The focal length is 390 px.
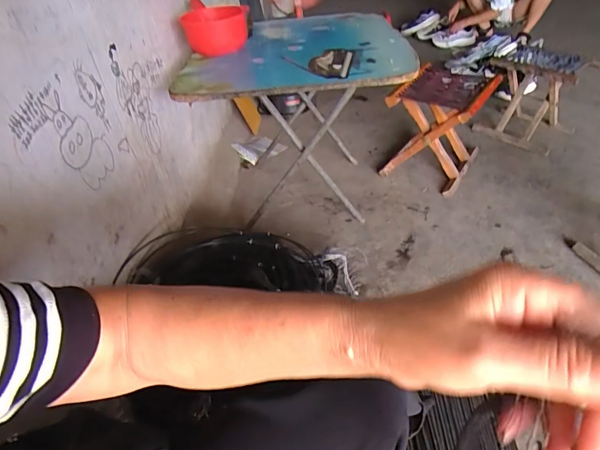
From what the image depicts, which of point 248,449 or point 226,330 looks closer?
point 226,330

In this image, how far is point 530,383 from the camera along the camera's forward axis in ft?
0.506

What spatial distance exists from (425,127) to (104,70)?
953 mm

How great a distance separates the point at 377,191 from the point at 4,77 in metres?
1.019

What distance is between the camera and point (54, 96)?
63.0 centimetres

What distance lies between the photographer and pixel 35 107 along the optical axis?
0.589 metres

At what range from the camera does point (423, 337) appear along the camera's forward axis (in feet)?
0.577

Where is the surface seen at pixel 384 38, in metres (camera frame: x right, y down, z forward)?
(0.220, -0.484, 1.018)

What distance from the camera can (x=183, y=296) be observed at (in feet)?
0.957

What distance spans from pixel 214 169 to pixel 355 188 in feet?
1.642

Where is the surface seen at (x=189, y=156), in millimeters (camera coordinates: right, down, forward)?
(-334, -207, 1206)

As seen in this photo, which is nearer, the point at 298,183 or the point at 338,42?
the point at 338,42

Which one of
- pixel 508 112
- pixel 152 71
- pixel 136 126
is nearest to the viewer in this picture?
pixel 136 126

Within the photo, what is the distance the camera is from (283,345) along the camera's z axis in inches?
9.29

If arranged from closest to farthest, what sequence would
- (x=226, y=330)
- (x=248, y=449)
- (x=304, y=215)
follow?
(x=226, y=330), (x=248, y=449), (x=304, y=215)

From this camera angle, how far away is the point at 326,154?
145.4 cm

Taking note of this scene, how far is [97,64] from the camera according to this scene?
742 millimetres

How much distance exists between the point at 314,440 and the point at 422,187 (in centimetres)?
111.8

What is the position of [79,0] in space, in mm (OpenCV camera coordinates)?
(-382, -388, 703)

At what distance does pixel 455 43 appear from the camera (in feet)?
8.136

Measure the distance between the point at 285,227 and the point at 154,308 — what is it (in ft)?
3.200

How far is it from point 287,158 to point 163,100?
555 mm

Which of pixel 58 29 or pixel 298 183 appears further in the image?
pixel 298 183
